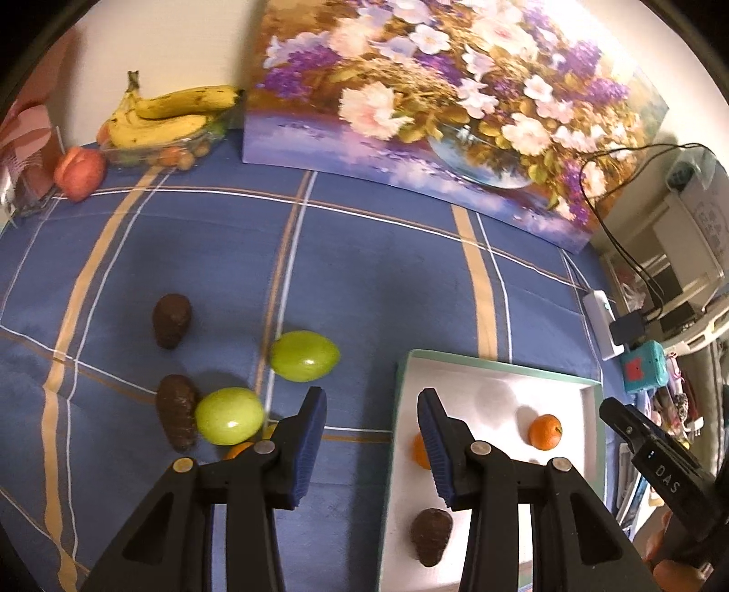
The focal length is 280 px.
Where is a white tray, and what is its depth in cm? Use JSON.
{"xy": [497, 397], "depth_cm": 25.1}
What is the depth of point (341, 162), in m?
0.31
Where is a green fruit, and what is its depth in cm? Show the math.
Location: (302, 356)
Edges: (269, 356), (339, 356)
Apparent size = 339 - 269 = 70 px
Physical size ≈ 5.2 cm
Depth = focal length · physical size / apparent size = 280 · 5.2 / 70 = 20.8 cm
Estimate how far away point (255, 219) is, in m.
0.26
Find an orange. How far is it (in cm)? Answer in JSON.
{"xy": [545, 430], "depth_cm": 22.0}
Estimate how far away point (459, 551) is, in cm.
17.6
